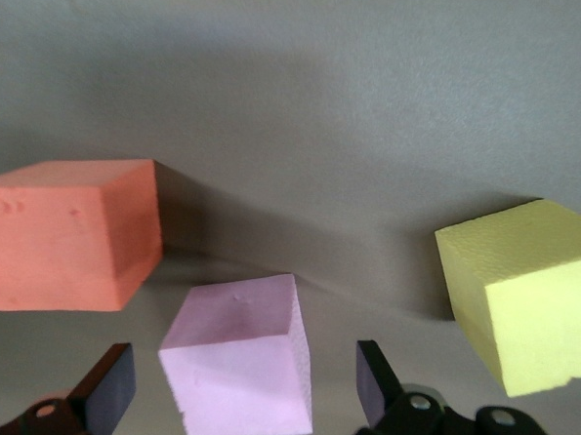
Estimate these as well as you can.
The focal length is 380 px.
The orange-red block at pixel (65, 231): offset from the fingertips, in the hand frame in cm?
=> left 7.5 cm, up 5.1 cm, back 0.0 cm
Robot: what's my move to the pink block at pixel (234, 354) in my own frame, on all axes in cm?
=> left 0.5 cm, down 0.5 cm, forward 0.2 cm
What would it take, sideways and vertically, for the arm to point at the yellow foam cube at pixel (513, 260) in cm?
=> right 11.5 cm, up 3.8 cm
